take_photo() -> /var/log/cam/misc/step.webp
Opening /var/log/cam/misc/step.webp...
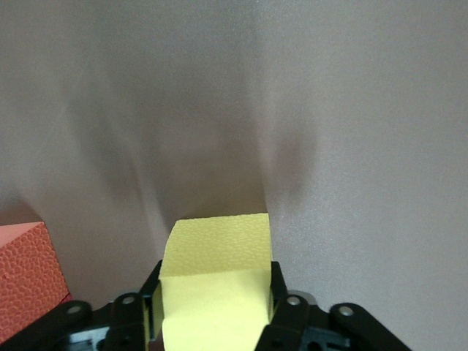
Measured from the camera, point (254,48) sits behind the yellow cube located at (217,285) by 2.2 cm.
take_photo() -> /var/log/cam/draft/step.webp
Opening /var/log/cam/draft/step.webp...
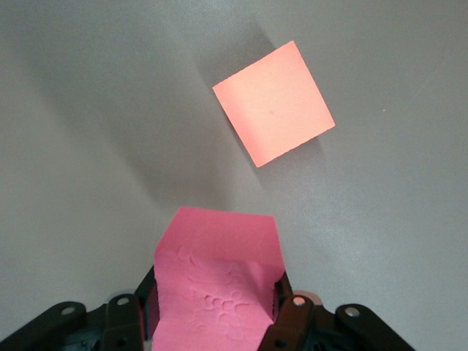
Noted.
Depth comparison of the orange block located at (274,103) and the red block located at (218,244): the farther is the orange block.
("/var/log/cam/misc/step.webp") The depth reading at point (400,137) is 16.1 cm.
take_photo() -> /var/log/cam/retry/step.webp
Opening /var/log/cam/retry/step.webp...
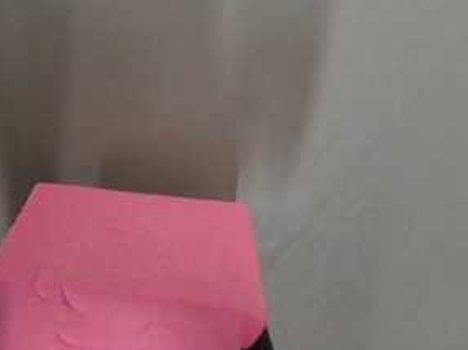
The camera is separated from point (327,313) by 21.2 cm.
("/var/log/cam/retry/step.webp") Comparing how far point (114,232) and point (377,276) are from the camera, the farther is point (377,276).
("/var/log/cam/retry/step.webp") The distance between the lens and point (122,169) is 19.3 cm.
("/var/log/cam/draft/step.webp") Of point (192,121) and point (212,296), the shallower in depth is point (212,296).
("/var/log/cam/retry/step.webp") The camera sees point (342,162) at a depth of 19.7 cm.
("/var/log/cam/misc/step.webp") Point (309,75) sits 15.5 cm from the camera.
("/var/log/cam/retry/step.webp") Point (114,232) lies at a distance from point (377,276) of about 9.6 cm.
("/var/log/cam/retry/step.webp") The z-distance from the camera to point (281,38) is 18.3 cm.
